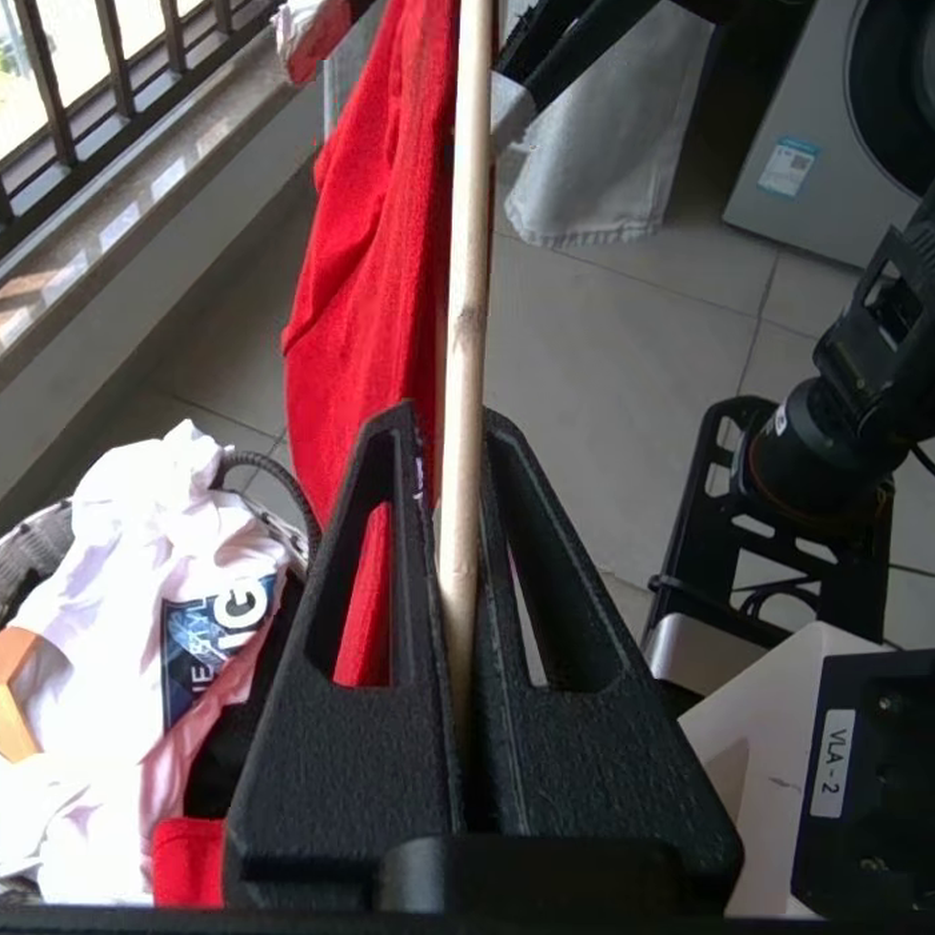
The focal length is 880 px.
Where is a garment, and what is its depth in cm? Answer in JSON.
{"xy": [59, 803], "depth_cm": 60.3}
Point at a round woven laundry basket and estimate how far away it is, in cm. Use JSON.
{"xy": [30, 550], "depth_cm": 70.8}
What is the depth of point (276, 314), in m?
1.196
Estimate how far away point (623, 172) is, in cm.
78.2
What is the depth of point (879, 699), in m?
0.292
